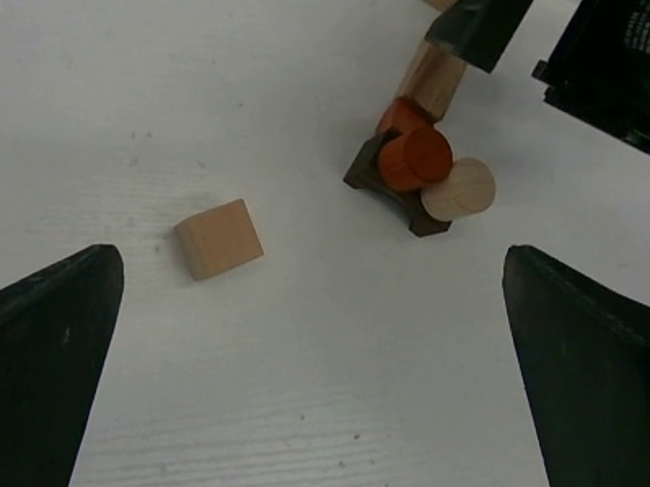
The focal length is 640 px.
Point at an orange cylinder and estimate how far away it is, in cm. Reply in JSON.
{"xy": [416, 162], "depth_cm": 32.8}
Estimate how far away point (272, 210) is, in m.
0.34
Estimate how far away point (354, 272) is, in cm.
35.8
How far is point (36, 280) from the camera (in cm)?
12.1
